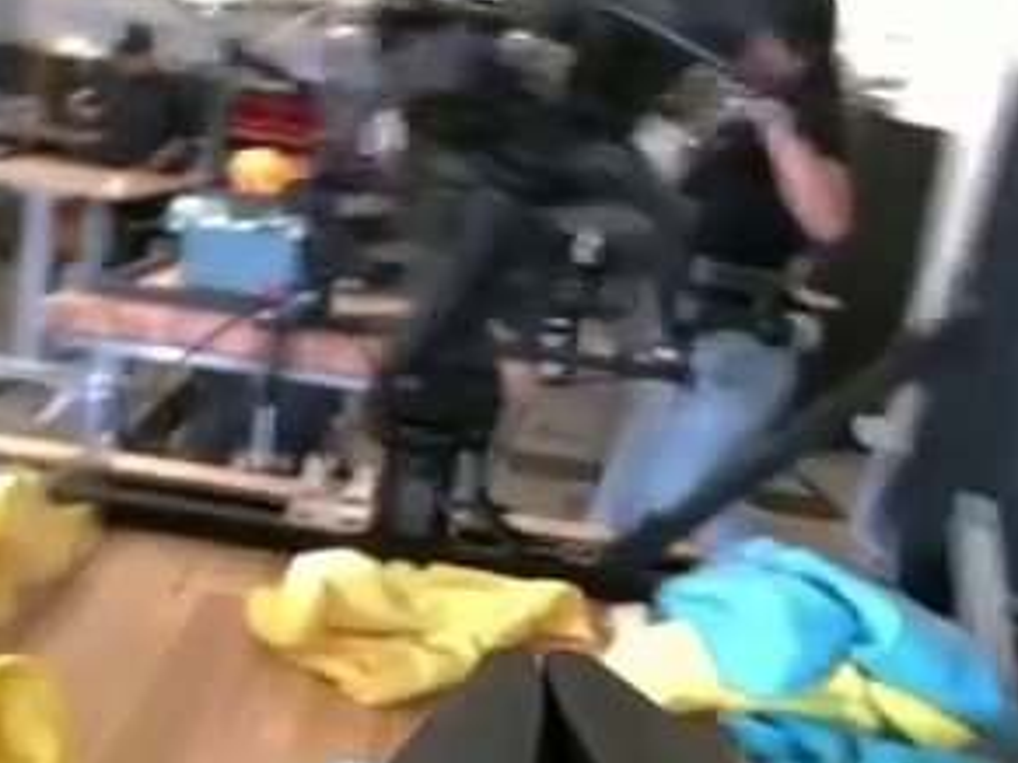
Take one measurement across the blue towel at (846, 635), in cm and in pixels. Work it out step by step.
Real size ≈ 17.0 cm
Edges: (661, 600), (987, 662)
Apparent size = √((987 − 661)² + (662 − 600)²) = 332 px
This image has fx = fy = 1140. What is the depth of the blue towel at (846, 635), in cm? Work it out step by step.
Depth = focal length × real size ÷ apparent size = 1140 × 17.0 ÷ 332 = 58.4 cm
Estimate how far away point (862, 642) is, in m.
0.56
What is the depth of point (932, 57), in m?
3.23
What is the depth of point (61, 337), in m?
1.85
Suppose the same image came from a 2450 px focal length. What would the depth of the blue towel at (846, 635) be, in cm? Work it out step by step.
Depth = focal length × real size ÷ apparent size = 2450 × 17.0 ÷ 332 = 125.5 cm
